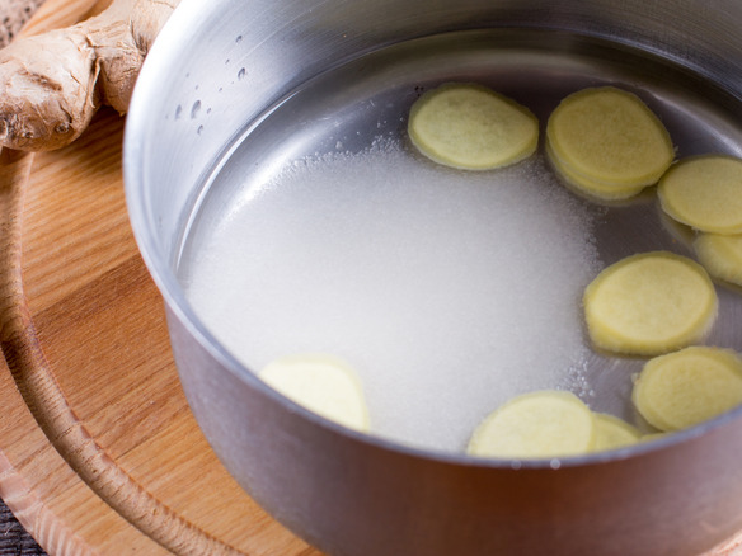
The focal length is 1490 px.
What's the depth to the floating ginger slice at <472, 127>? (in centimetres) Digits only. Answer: 33.5
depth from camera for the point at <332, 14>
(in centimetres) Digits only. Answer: 33.2
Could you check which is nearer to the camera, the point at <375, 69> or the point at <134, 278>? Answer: point at <134, 278>
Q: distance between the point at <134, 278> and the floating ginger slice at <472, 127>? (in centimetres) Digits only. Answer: 8.4
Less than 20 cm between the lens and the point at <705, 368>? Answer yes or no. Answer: no
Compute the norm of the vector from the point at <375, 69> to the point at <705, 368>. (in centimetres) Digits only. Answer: 11.8
